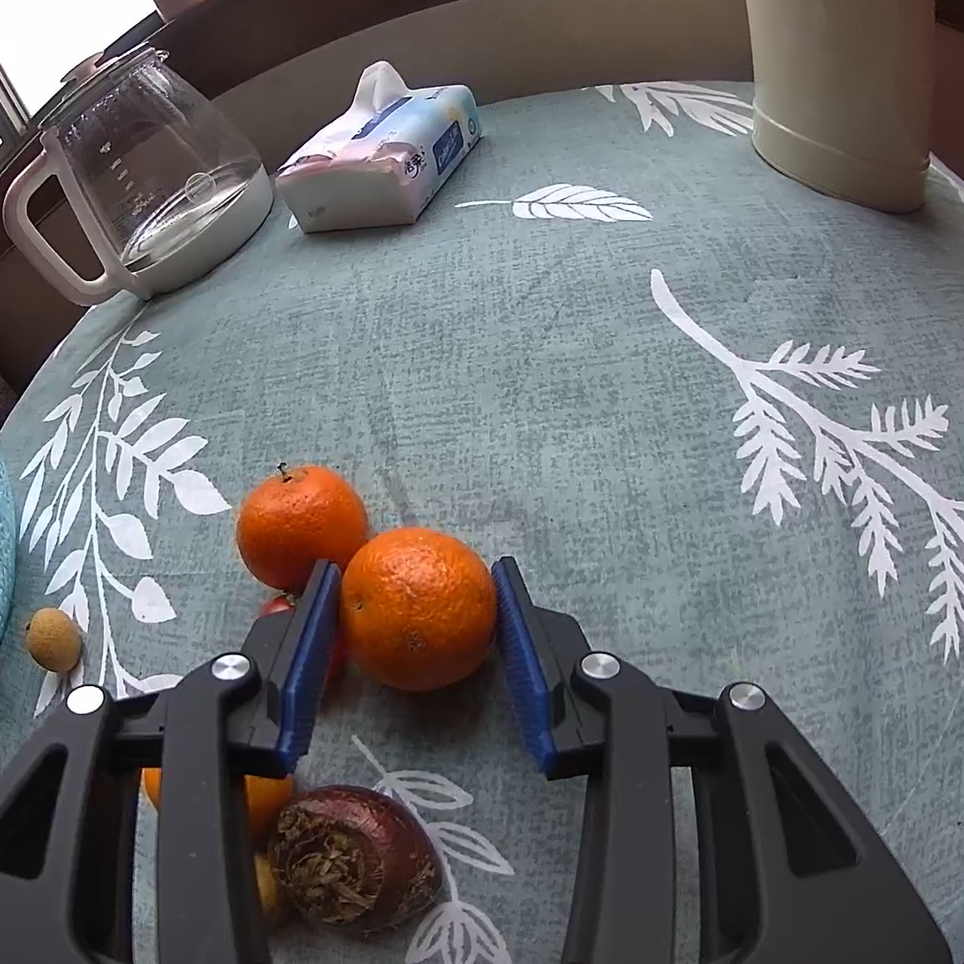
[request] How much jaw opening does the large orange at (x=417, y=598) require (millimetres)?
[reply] 35
